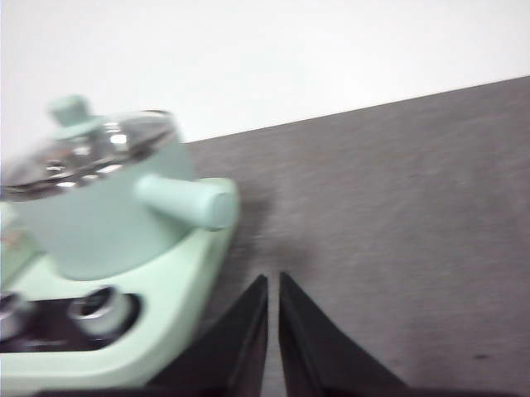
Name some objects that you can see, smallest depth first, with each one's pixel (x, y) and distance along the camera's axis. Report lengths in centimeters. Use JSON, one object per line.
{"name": "mint green toy pot", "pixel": [108, 195], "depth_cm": 27.9}
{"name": "mint green toy stove", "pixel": [135, 246], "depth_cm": 30.1}

